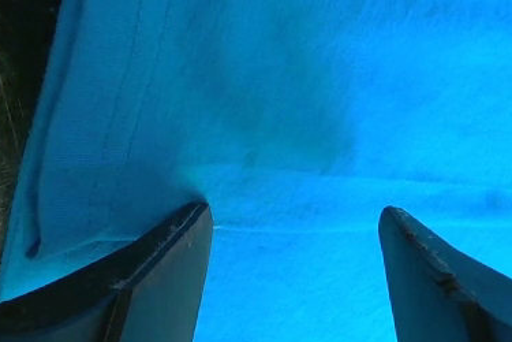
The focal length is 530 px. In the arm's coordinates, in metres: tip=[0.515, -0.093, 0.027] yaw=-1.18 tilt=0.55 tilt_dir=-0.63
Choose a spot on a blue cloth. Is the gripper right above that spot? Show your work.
Blue cloth: pixel (331, 18)
Spot straight below the gripper: (268, 186)
Offset right in the picture ≈ 0.017 m
Offset up in the picture ≈ 0.050 m
Picture right, in the arm's axes = (cos(yaw), sin(yaw)) = (cos(-1.18), sin(-1.18)) = (0.381, -0.925)
Picture up, in the arm's axes = (-sin(yaw), cos(yaw)) = (0.925, 0.381)
Move = offset right · picture right + offset up · picture up = 0.017 · (0.381, -0.925) + 0.050 · (0.925, 0.381) = (0.053, 0.003) m
Target = tip + move = (0.515, -0.093) + (0.053, 0.003) = (0.568, -0.090) m
Distance to move = √(0.053² + 0.003²) = 0.053 m
Lined up (within 0.02 m)? 0.053 ≥ 0.02, so no
